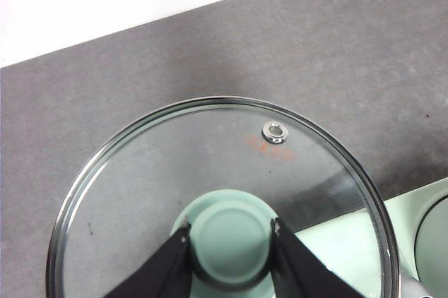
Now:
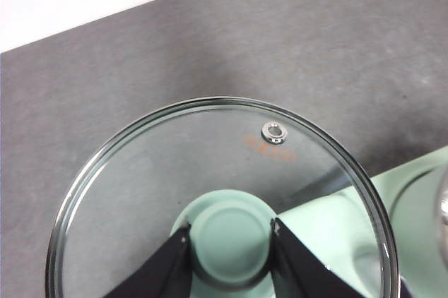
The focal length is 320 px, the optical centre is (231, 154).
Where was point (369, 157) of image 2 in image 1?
[393, 175]
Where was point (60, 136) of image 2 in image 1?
[84, 142]
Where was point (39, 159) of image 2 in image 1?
[63, 164]
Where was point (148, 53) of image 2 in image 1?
[172, 64]
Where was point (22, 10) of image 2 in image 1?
[54, 18]
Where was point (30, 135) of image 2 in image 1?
[54, 140]
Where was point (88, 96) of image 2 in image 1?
[113, 104]
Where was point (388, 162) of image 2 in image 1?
[411, 181]
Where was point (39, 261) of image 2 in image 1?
hidden
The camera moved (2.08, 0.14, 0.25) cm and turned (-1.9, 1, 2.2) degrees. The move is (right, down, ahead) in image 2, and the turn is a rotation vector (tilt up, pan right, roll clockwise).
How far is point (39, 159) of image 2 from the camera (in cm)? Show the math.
In image 1: (63, 164)
Lens distortion: small
Without the rotation = (63, 164) rotated by (1.9, -1, -2.2) degrees = (56, 160)
Shift in x = 56 - 39 = 17 px
Pixels from centre = 56 - 231 = -175 px
Depth = (focal length * move right - pixels from centre * move ahead) / shift = (320 * 2.08 - (-175) * 0.25) / 17 = (665.6 - (-43.75)) / 17 = 709.35 / 17 = 41.7 cm
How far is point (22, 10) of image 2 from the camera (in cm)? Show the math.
In image 1: (54, 18)
Lens distortion: small
Without the rotation = (54, 18) rotated by (1.9, -1, -2.2) degrees = (39, 11)
Shift in x = 39 - 22 = 17 px
Pixels from centre = 39 - 231 = -192 px
Depth = (focal length * move right - pixels from centre * move ahead) / shift = (320 * 2.08 - (-192) * 0.25) / 17 = (665.6 - (-48)) / 17 = 713.6 / 17 = 42.0 cm
